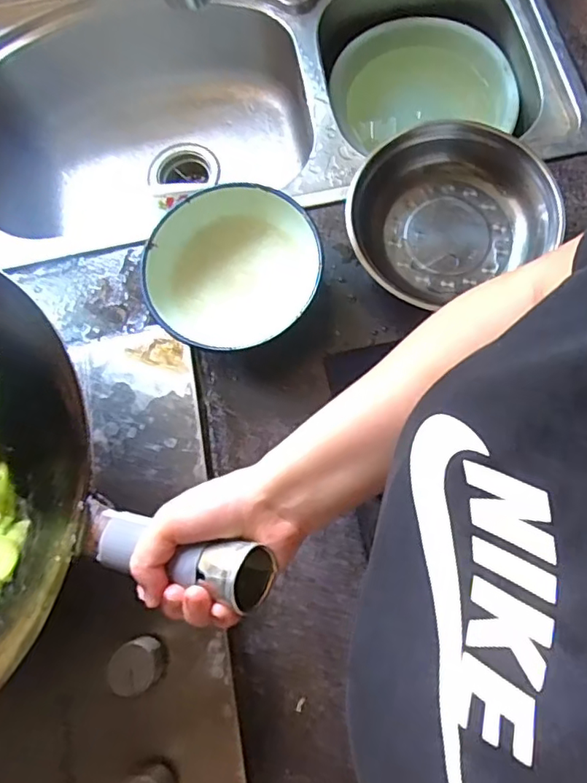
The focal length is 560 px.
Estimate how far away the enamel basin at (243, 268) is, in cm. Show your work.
Edge pixels: (142, 268), (323, 268)
Real span ≈ 19.3 cm
Span in the image = 323 − 142 = 181 px
Depth = focal length × real span / span in the image = 560 × 19.3 / 181 = 59.7 cm
